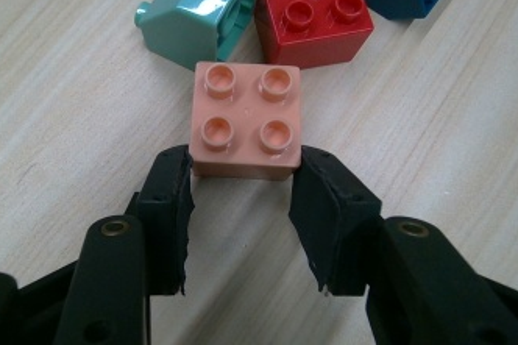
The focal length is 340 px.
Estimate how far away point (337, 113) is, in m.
0.120
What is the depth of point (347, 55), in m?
0.120
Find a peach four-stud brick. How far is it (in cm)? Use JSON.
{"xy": [245, 120], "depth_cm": 8.5}
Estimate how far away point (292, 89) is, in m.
0.084
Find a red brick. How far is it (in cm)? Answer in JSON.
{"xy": [312, 13], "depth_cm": 10.3}
